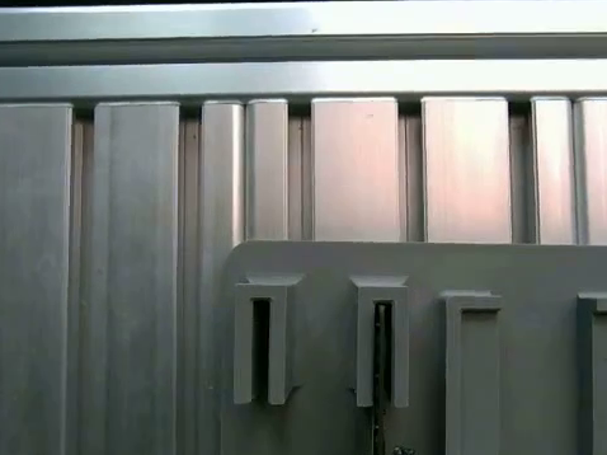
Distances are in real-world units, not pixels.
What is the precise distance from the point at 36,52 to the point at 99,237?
74 millimetres

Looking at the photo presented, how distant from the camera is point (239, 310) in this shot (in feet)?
0.508

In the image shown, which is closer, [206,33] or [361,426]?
[361,426]

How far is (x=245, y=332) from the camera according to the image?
154 mm

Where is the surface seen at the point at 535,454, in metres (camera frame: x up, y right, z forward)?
(-0.076, 0.078, 0.161)

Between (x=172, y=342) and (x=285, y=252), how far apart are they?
0.169 ft

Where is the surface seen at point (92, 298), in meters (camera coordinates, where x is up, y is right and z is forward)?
(-0.025, -0.075, 0.182)

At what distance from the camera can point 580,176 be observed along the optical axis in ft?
0.578

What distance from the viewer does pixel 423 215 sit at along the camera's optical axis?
181mm

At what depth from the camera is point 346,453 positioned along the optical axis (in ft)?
0.542

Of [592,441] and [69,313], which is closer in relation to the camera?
[592,441]

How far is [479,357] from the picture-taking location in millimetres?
157

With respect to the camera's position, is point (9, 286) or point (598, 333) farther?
point (9, 286)

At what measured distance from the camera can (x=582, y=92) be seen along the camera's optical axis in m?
0.178

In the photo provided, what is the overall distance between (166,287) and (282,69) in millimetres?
88

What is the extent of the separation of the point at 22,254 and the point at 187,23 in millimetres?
102

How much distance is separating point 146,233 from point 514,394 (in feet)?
0.458

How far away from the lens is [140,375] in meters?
0.178

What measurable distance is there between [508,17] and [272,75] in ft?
0.289

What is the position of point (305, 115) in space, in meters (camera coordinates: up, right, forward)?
(0.041, 0.001, 0.188)

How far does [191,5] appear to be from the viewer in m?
0.190
